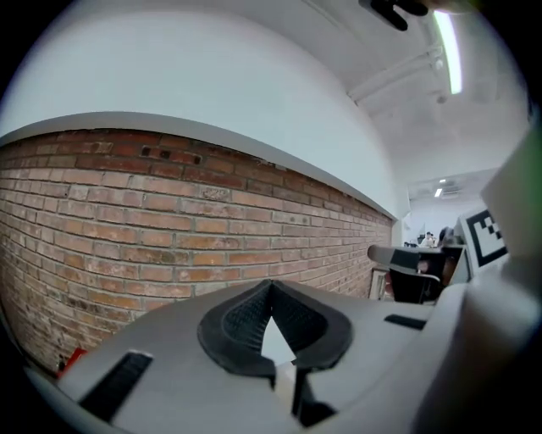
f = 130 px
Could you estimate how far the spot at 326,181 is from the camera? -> 68.6 cm
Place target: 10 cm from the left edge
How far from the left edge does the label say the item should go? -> 10 cm
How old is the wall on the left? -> Can't tell from the photo
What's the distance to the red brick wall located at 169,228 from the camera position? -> 36.2 cm
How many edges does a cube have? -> 12
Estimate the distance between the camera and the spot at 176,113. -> 25.6 cm
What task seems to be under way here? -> Unclear; no object is clearly being handled
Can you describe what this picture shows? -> A wide-angle view past a dark gripper over a plain grey surface, with a brick wall below a white upper wall and a bright room in the background on the right.
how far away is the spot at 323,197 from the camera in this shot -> 76.4 cm
